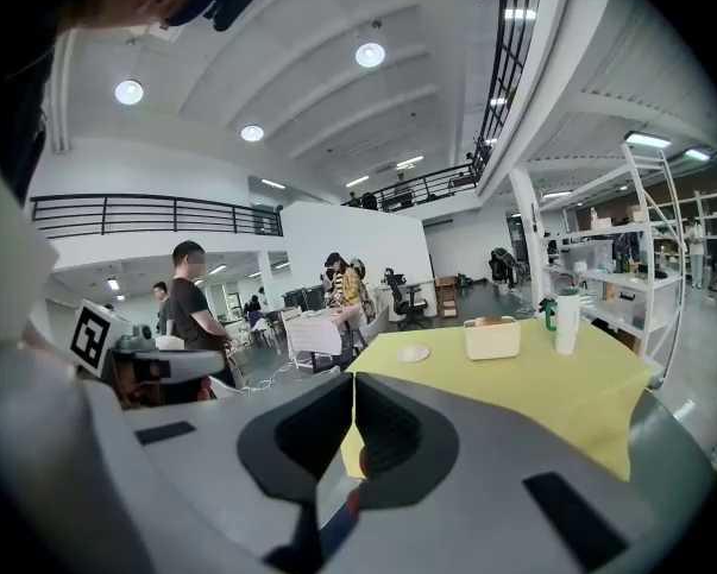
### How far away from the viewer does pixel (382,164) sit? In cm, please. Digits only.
744.5

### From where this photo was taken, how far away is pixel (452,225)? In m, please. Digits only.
5.612

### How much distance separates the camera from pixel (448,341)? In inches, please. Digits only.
33.1

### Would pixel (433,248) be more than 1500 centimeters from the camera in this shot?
No.

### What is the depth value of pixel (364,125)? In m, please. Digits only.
4.943

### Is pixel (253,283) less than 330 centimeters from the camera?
No.

